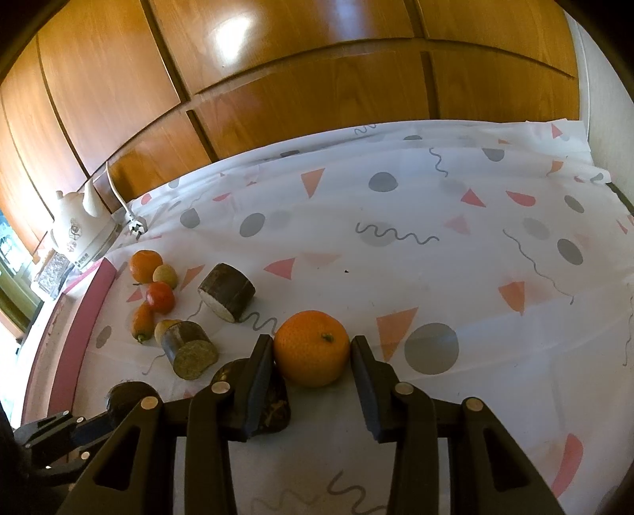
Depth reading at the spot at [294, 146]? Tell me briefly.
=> 344 mm.
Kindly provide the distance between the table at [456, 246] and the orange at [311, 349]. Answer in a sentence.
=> It comes to 128 mm.
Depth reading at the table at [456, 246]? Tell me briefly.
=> Roughly 155 mm.
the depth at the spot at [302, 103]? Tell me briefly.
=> 305 mm or so.
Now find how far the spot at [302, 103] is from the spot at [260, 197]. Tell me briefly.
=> 191 mm
